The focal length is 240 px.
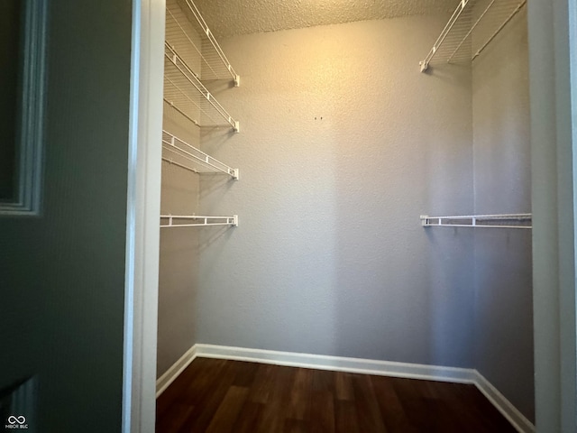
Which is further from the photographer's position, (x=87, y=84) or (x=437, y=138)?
(x=437, y=138)

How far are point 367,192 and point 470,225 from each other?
59cm

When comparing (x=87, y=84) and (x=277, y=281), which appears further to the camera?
(x=277, y=281)

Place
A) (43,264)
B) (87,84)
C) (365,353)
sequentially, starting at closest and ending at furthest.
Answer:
1. (43,264)
2. (87,84)
3. (365,353)

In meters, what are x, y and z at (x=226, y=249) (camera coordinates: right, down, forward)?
(-0.44, 0.24, 1.71)

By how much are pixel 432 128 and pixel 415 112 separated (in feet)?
0.49

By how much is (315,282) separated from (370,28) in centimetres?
173

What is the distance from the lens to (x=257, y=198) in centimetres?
169

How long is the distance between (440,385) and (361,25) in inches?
91.2

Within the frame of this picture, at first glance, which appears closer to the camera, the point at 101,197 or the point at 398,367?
the point at 101,197

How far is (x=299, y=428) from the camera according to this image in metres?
1.13

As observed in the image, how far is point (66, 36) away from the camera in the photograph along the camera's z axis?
1.20 ft

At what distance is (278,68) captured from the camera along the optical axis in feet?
5.51

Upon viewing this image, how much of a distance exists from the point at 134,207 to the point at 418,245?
155 centimetres

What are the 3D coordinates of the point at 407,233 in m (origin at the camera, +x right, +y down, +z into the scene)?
(0.77, 0.11, 1.54)

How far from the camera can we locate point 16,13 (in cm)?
32

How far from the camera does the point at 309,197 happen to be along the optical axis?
163 cm

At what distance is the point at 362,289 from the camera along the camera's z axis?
157cm

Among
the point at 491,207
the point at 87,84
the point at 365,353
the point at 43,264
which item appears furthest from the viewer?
the point at 365,353

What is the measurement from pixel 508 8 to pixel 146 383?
2.12 m

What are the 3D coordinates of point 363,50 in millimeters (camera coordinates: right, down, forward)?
(501, -1106, 1592)

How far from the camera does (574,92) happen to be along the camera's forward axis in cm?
46

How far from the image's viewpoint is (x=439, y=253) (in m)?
1.50
